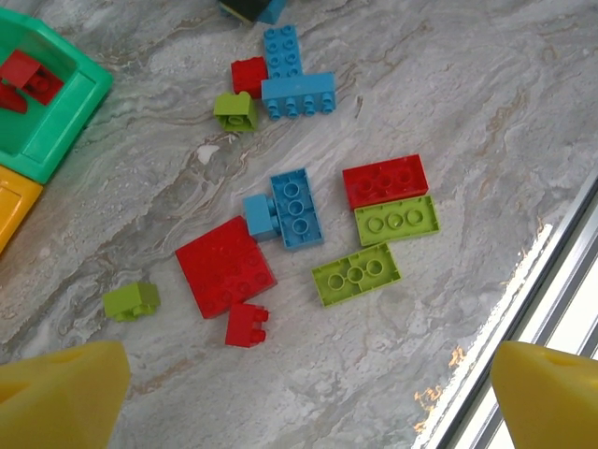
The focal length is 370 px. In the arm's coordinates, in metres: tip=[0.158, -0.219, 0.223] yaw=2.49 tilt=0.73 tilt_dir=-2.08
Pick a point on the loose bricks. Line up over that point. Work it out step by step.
Loose bricks: at (298, 208)
Where the gripper would land: (342, 339)
Gap right in the picture ≈ -0.032 m
Gap up in the picture ≈ 0.104 m
Picture right, in the arm's axes = (cos(yaw), sin(yaw)) = (cos(2.49), sin(2.49)) = (-0.795, 0.606)
Picture up, in the arm's axes = (-sin(yaw), cos(yaw)) = (-0.606, -0.795)
Move = gap right × picture right + gap up × picture up = -0.032 × (-0.795, 0.606) + 0.104 × (-0.606, -0.795) = (-0.038, -0.102) m
Target = tip + move = (0.158, -0.219) + (-0.038, -0.102) = (0.120, -0.321) m
Distance to move = √((-0.038)² + (-0.102)²) = 0.109 m
Lined up to begin with (within 0.02 m)? 0.109 ≥ 0.02, so no
